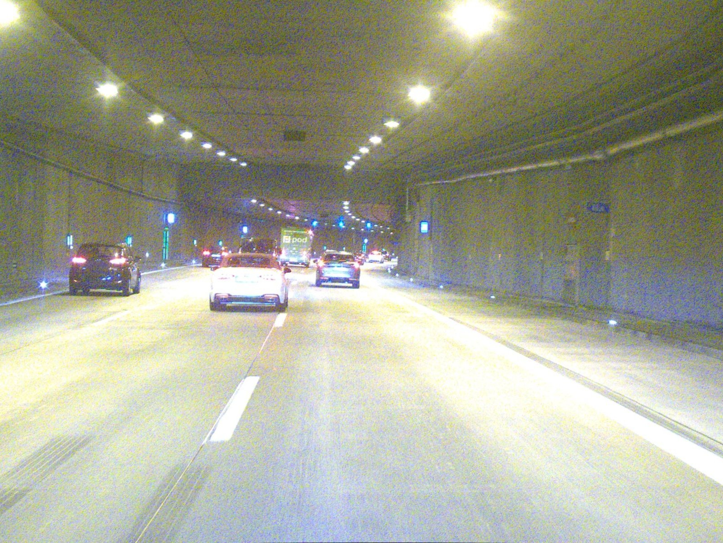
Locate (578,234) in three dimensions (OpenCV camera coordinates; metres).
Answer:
(5.78, -0.99, 41.17)

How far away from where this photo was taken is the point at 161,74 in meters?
31.7

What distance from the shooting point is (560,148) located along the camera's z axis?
132ft

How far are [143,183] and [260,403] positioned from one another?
64.7 metres

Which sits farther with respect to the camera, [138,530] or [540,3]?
[540,3]

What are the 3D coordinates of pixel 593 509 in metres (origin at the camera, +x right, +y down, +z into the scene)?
(1.40, 1.43, 9.36)

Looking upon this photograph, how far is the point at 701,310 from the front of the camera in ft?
90.8

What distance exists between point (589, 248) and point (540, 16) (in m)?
17.4

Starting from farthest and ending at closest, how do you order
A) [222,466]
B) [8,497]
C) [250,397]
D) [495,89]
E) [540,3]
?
[495,89] > [540,3] > [250,397] > [222,466] > [8,497]

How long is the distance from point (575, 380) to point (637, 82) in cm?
1160

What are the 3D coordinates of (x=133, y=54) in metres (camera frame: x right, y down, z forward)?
(-4.21, -3.98, 28.68)

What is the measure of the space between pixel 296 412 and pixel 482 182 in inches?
2080

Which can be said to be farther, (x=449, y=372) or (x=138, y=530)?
(x=449, y=372)

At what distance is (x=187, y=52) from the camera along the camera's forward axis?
91.2 ft

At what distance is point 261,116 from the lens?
44656mm

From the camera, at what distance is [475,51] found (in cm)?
2626

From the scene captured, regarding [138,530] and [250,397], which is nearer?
[138,530]

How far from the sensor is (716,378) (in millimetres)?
19293

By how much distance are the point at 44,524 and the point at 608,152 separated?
97.5ft

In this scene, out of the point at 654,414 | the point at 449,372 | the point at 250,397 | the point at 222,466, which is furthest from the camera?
the point at 449,372

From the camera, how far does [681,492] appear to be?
9.97 metres

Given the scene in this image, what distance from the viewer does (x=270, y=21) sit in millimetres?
23561

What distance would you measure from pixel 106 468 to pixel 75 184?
47.9m
